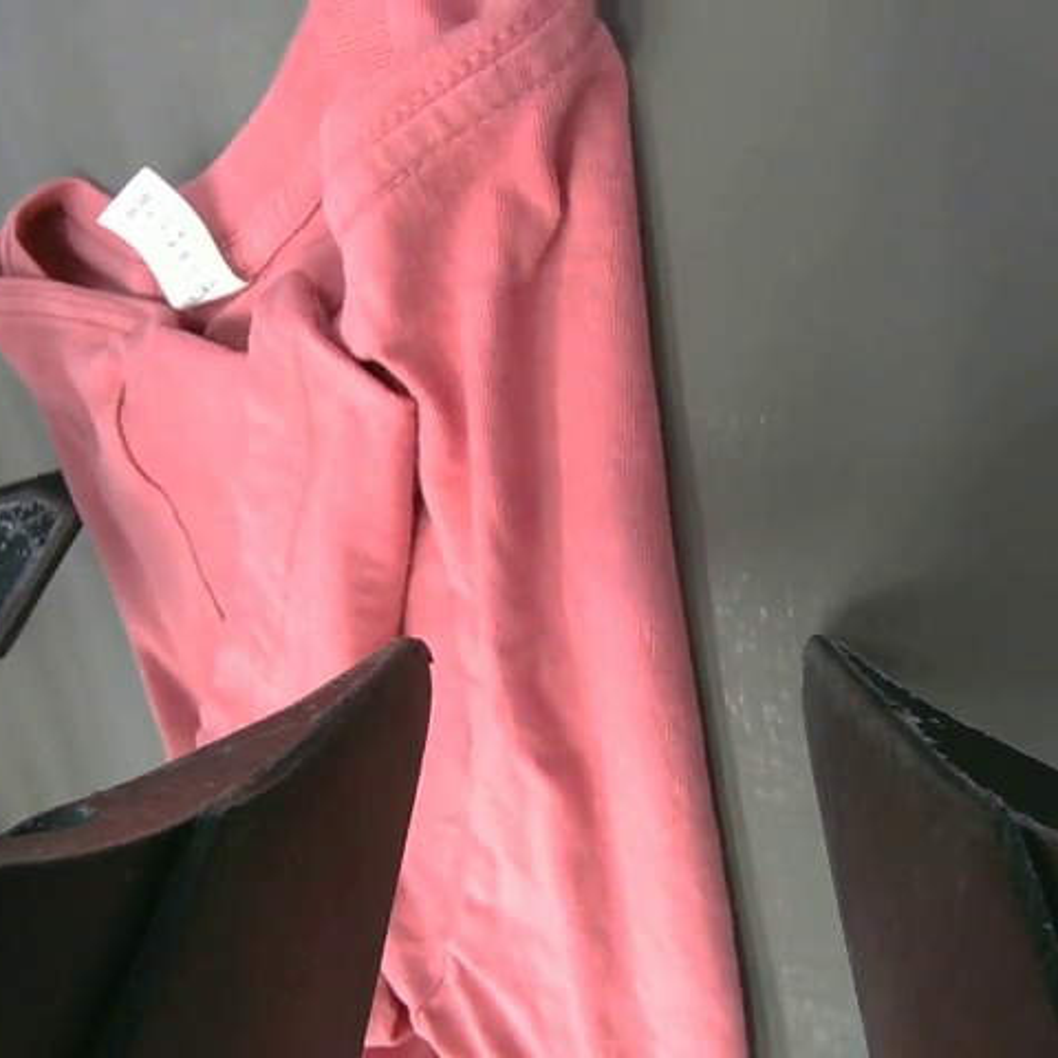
Prompt: Is a left pan the correct fix for the white label @ <148, 214> being off-centre?
Response: Yes

Prompt: Starting at the middle of the photo, does the path to the pink cloth @ <331, 461> head away from or towards the right border?
Response: Away from

